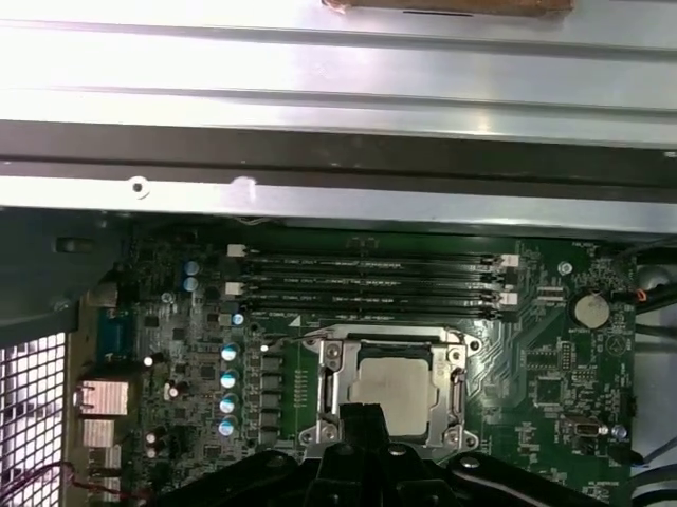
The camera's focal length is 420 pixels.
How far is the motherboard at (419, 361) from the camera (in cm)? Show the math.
True size: about 30.4 cm
Edges: (100, 355), (632, 366)
Size in the image = sqrt((632 - 100)^2 + (366 - 355)^2) = 532 px
Depth = focal length * true size / size in the image = 420 * 30.4 / 532 = 24.0 cm
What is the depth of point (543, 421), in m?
0.242
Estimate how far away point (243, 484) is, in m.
0.095
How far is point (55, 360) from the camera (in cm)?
19.2
